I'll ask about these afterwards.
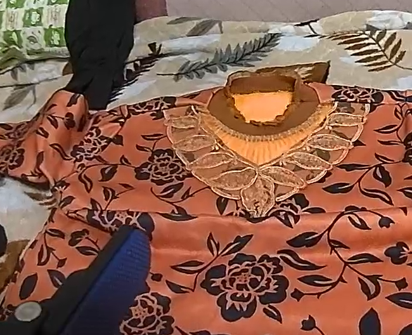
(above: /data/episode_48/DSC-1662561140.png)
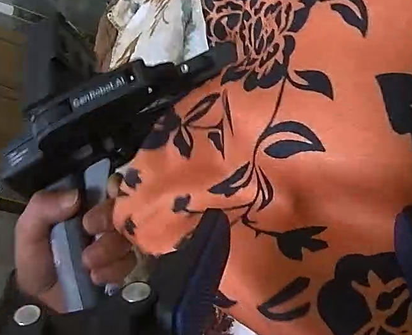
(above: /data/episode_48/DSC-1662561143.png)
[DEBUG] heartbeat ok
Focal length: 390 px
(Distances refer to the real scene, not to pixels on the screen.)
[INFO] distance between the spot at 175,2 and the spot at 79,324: 45 cm
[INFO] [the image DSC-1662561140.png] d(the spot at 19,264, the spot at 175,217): 19 cm
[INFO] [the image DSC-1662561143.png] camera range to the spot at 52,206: 25 cm
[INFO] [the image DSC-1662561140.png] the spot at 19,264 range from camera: 39 cm
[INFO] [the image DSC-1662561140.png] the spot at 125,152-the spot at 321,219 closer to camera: The spot at 321,219
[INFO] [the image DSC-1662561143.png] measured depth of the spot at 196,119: 19 cm
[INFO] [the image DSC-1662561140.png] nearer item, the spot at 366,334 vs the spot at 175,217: The spot at 366,334
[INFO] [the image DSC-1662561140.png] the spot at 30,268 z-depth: 39 cm
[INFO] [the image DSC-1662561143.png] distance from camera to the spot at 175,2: 46 cm
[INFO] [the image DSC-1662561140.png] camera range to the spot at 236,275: 34 cm
